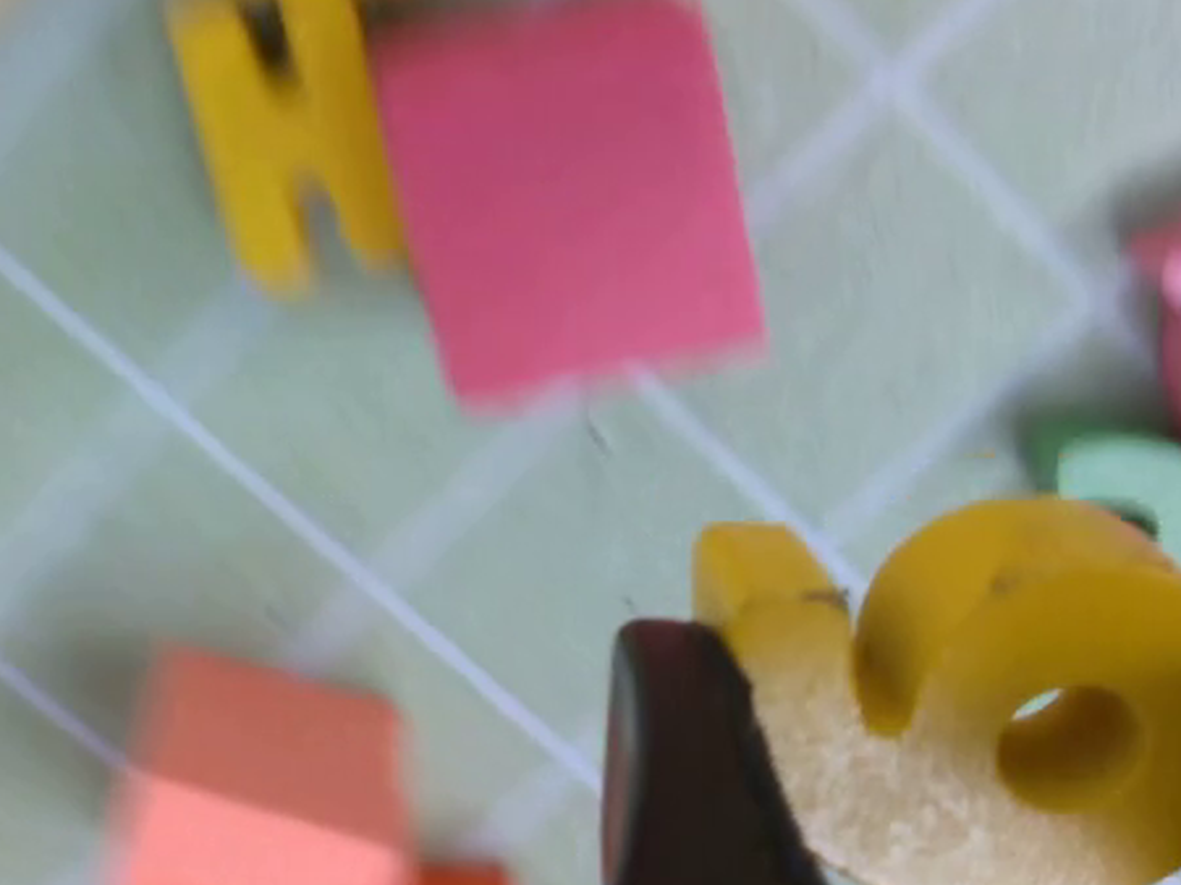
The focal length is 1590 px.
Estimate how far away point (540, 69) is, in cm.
16.9
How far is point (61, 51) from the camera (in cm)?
20.5
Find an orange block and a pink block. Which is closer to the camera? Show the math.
Orange block: at (265, 810), depth: about 19.9 cm
Pink block: at (556, 134), depth: about 17.1 cm
Depths: 17.1 < 19.9
Closer: pink block
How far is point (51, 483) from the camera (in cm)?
22.4
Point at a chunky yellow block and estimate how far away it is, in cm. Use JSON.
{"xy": [951, 802], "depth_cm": 11.2}
